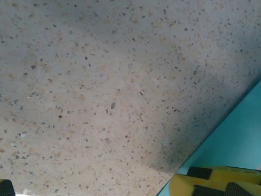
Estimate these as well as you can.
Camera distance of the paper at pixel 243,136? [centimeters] 25.2
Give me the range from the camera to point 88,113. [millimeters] 164
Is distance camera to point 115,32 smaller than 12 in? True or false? True
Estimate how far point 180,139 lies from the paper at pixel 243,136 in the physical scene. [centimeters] 9.1
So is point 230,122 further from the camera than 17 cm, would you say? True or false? True
